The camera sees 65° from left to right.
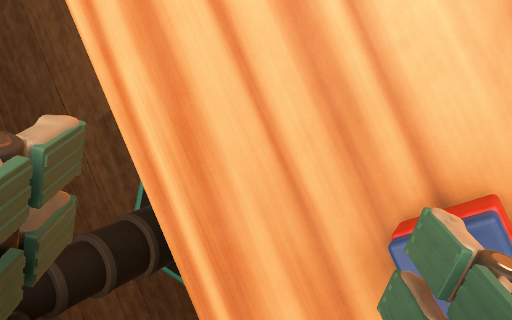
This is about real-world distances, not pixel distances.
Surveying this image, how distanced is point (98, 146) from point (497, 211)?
163.0 centimetres

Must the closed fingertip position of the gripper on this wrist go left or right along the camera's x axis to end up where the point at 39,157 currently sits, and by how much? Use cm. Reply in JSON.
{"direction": "left", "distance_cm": 5.4}

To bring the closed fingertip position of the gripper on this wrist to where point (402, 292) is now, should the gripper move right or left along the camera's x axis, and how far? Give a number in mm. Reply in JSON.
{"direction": "right", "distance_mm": 56}

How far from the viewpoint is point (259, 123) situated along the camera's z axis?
10.80 inches

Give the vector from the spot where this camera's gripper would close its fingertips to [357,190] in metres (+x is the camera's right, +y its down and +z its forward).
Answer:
(0.066, -0.004, 0.100)

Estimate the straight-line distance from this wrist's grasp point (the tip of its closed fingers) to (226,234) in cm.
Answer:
16.0

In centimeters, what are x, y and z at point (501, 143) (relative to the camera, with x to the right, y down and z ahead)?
(12.5, -0.8, 20.6)

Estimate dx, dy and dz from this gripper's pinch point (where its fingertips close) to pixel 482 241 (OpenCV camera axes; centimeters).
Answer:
(10.5, 1.3, 3.4)

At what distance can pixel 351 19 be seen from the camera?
0.233m

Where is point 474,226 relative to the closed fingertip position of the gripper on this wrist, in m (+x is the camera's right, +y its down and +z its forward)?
(0.102, 0.007, 0.034)

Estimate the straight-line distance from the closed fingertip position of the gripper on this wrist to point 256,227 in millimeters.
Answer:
144

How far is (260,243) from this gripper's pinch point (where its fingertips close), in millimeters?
147

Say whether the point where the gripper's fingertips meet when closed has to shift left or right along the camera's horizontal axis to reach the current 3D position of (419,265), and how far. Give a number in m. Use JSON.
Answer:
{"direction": "right", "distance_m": 0.060}

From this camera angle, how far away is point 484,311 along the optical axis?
107 mm

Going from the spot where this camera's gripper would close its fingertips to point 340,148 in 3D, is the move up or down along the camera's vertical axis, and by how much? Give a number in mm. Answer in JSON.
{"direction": "up", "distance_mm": 30}

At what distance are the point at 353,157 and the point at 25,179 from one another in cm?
18.6

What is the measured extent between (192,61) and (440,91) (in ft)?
0.549

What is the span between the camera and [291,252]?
27.8cm

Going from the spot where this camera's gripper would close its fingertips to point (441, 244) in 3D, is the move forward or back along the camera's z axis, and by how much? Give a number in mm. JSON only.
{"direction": "back", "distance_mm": 18}

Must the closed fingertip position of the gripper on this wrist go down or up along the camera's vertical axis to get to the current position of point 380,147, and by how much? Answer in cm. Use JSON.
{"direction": "up", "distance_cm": 3.0}
